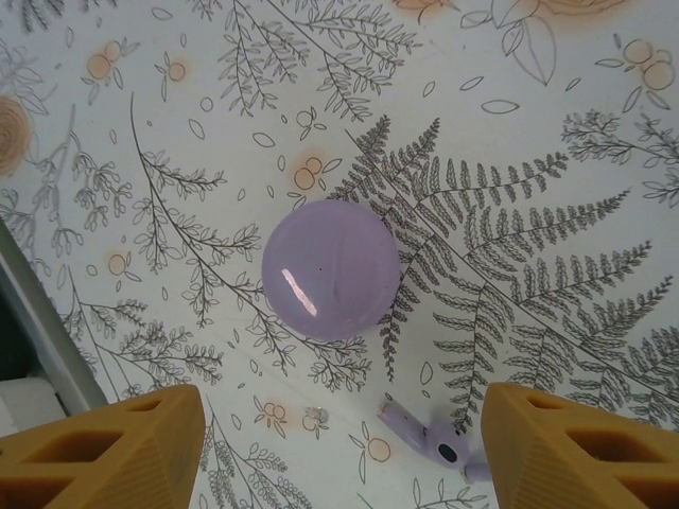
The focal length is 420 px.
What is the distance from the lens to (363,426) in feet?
0.51

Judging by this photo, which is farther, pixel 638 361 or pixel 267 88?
pixel 267 88

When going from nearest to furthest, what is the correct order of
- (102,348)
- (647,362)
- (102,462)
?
(102,462) < (647,362) < (102,348)

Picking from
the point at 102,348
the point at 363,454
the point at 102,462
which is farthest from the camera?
the point at 102,348

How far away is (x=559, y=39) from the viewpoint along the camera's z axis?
0.478 feet

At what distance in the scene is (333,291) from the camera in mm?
137

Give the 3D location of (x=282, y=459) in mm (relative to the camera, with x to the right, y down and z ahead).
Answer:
(-23, 80, 162)

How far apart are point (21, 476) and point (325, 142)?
0.446 feet

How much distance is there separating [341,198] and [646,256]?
0.11 meters

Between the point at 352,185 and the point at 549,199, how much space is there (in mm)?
70

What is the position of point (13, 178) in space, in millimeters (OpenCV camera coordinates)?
(-161, -37, 204)

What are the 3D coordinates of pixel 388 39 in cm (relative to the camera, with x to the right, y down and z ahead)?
(1.9, -8.3, 16.1)

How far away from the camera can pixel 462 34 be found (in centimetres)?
15.4

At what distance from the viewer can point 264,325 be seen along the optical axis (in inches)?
6.57

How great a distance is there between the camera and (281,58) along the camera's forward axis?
0.564 ft

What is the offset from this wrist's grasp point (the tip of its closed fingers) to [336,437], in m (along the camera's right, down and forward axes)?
(-0.002, 0.035, 0.064)

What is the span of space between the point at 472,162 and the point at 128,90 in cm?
15.5

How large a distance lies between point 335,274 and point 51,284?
14.6 centimetres

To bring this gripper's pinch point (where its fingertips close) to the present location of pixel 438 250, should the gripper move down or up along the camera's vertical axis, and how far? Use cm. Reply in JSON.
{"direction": "up", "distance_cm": 3.5}

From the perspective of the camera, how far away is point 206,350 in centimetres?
17.3

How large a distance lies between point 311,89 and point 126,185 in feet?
0.31

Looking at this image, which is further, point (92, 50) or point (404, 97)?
point (92, 50)

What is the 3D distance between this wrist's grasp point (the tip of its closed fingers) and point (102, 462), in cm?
4.8

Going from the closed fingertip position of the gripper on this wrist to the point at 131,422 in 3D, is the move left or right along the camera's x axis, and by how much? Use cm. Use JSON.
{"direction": "left", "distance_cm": 3.8}

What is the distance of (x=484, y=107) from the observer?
151mm

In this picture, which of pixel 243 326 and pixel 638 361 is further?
pixel 243 326

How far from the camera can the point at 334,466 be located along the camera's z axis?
0.16 metres
